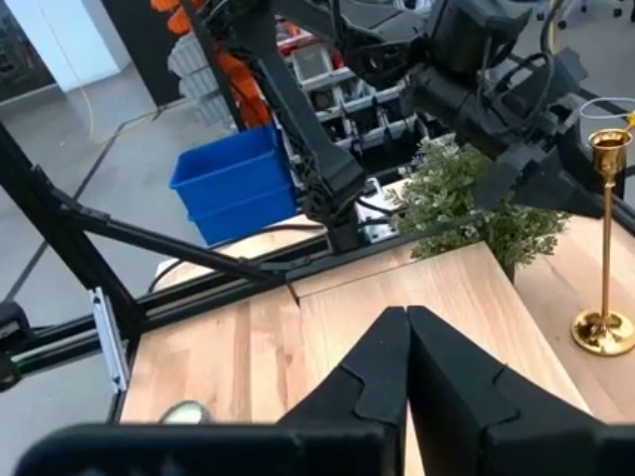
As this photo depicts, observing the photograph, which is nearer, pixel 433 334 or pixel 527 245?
pixel 433 334

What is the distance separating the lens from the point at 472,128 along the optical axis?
42.1 cm

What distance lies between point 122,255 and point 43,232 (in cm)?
225.7

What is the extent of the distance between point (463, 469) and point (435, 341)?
0.078ft

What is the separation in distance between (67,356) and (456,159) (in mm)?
673

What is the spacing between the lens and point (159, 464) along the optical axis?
0.035 meters

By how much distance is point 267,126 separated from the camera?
255.8cm

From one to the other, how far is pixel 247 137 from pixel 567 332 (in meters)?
2.219

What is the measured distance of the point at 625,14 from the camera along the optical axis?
11.043ft

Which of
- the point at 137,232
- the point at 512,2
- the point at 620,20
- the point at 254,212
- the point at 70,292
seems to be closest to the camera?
the point at 512,2

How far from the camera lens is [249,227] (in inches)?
96.58

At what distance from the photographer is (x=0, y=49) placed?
5334 millimetres

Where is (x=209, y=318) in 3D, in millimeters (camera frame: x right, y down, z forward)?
(-165, 125, 761)

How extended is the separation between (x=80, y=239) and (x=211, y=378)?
26.1 cm

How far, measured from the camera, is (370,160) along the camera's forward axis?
7.675 feet

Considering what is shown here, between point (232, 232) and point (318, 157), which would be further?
point (232, 232)

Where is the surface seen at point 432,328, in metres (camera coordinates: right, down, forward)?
(0.022, 0.017, 0.089)

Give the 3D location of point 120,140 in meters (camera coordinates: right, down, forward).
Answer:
(-1.722, -0.863, 4.387)

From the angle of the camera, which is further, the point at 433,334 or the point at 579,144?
the point at 579,144

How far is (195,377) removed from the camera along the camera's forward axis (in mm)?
666

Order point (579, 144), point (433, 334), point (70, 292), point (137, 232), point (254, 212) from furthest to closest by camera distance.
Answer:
point (70, 292), point (254, 212), point (137, 232), point (579, 144), point (433, 334)

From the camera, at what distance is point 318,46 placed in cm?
212.6

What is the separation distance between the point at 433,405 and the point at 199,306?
0.728m
